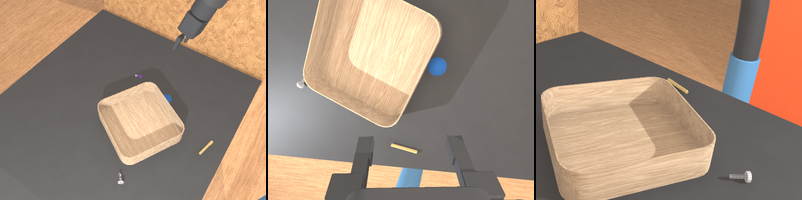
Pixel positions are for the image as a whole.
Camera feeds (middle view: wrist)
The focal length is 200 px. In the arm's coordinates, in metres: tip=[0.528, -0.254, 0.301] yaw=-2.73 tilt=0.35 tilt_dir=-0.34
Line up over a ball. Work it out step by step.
Ball: pixel (437, 66)
Going straight down, the gripper lands at: (436, 71)
Offset right in the picture ≈ 0.002 m
Offset up in the picture ≈ 0.011 m
Picture right, in the arm's axes = (cos(yaw), sin(yaw)) = (cos(-2.73), sin(-2.73)) = (-0.916, -0.400)
Picture up, in the arm's axes = (-sin(yaw), cos(yaw)) = (0.400, -0.916)
Move = offset right · picture right + offset up · picture up = 0.002 · (-0.916, -0.400) + 0.011 · (0.400, -0.916) = (0.003, -0.011) m
Goal = tip + move = (0.528, -0.254) + (0.003, -0.011) = (0.531, -0.265) m
Length of the move = √(0.003² + (-0.011)²) = 0.011 m
Already lined up (within 0.02 m)? 0.011 < 0.02, so yes
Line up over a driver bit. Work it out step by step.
Driver bit: pixel (404, 148)
Going straight down, the gripper lands at: (436, 71)
Offset right in the picture ≈ -0.076 m
Offset up in the picture ≈ -0.218 m
Picture right, in the arm's axes = (cos(yaw), sin(yaw)) = (cos(-2.73), sin(-2.73)) = (-0.916, -0.400)
Picture up, in the arm's axes = (-sin(yaw), cos(yaw)) = (0.400, -0.916)
Move = offset right · picture right + offset up · picture up = -0.076 · (-0.916, -0.400) + (-0.218) · (0.400, -0.916) = (-0.018, 0.230) m
Goal = tip + move = (0.528, -0.254) + (-0.018, 0.230) = (0.510, -0.024) m
Length of the move = √((-0.018)² + 0.230²) = 0.231 m
Already lined up (within 0.02 m)? 0.231 ≥ 0.02, so no
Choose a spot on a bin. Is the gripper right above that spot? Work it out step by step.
Bin: pixel (370, 55)
Going straight down, the gripper lands at: (436, 71)
Offset right in the picture ≈ -0.160 m
Offset up in the picture ≈ 0.024 m
Picture right, in the arm's axes = (cos(yaw), sin(yaw)) = (cos(-2.73), sin(-2.73)) = (-0.916, -0.400)
Picture up, in the arm's axes = (-sin(yaw), cos(yaw)) = (0.400, -0.916)
Move = offset right · picture right + offset up · picture up = -0.160 · (-0.916, -0.400) + 0.024 · (0.400, -0.916) = (0.156, 0.042) m
Goal = tip + move = (0.528, -0.254) + (0.156, 0.042) = (0.684, -0.212) m
Length of the move = √(0.156² + 0.042²) = 0.162 m
Lined up (within 0.02 m)? 0.162 ≥ 0.02, so no
